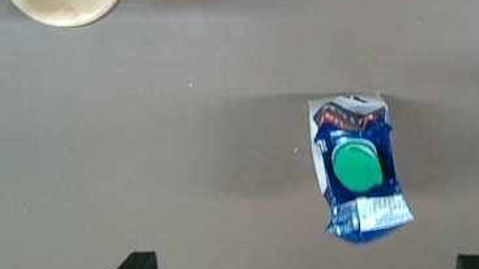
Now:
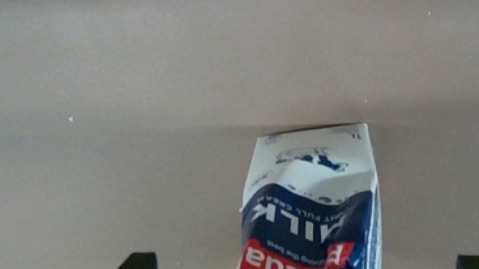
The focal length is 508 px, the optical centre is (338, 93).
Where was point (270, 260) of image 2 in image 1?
[338, 120]
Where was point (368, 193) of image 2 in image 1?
[384, 108]
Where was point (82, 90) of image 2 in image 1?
[200, 67]
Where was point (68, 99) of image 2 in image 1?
[190, 72]
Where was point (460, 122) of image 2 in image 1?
[440, 94]
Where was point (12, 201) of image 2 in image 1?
[146, 141]
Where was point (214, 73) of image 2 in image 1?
[284, 58]
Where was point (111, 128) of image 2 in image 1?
[216, 92]
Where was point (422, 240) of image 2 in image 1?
[415, 176]
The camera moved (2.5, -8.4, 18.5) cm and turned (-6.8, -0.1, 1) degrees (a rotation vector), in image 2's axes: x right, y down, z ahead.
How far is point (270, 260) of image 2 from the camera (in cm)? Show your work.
In image 1: (338, 120)
Lens distortion: small
Without the rotation = (338, 120) rotated by (6.8, 0.1, -1) degrees = (339, 60)
Disparity in y = 60 - 260 = -200 px
Pixels from centre = 60 - 93 = -33 px
Depth = (focal length * move down - pixels from centre * move ahead) / disparity = (508 * (-8.4) - (-33) * 18.5) / (-200) = (-4267.2 - (-610.5)) / (-200) = -3656.7 / (-200) = 18.3 cm
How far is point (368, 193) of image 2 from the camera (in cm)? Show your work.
In image 1: (384, 108)
Lens distortion: small
Without the rotation = (384, 108) rotated by (6.8, 0.1, -1) degrees = (385, 47)
Disparity in y = 47 - 193 = -146 px
Pixels from centre = 47 - 93 = -46 px
Depth = (focal length * move down - pixels from centre * move ahead) / disparity = (508 * (-8.4) - (-46) * 18.5) / (-146) = (-4267.2 - (-851)) / (-146) = -3416.2 / (-146) = 23.4 cm
